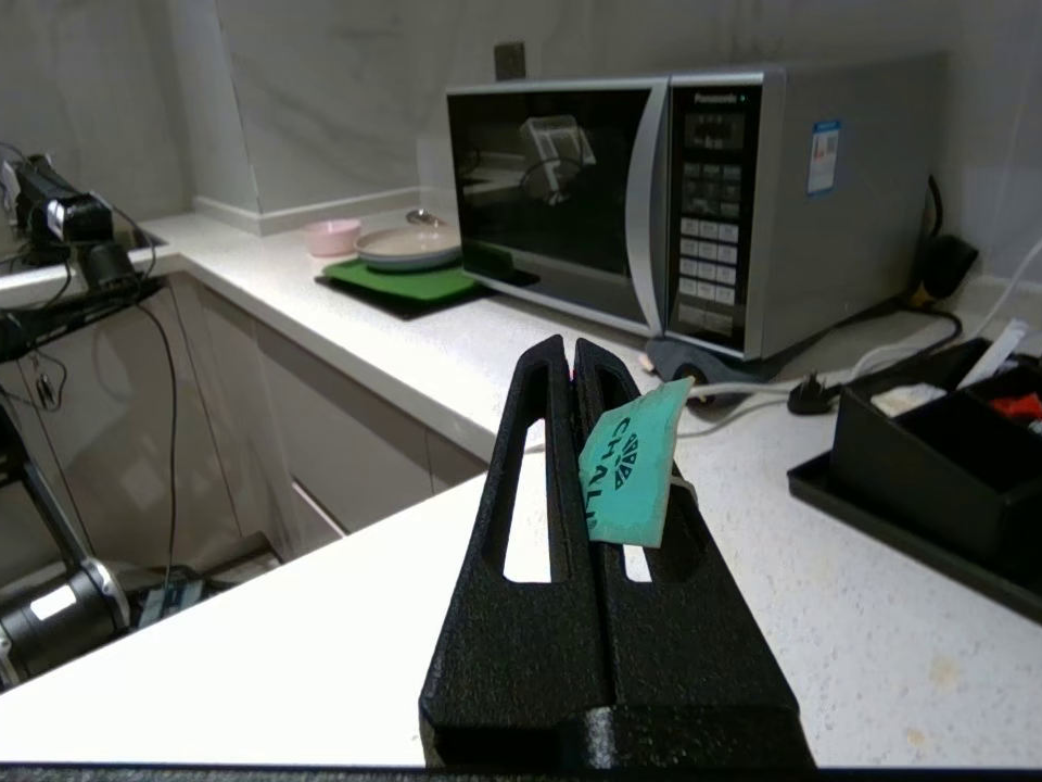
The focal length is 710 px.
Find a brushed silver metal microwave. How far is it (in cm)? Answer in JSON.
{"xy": [688, 204], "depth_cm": 67.1}
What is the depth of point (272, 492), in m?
1.55
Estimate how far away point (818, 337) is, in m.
0.80
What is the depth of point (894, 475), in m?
0.46
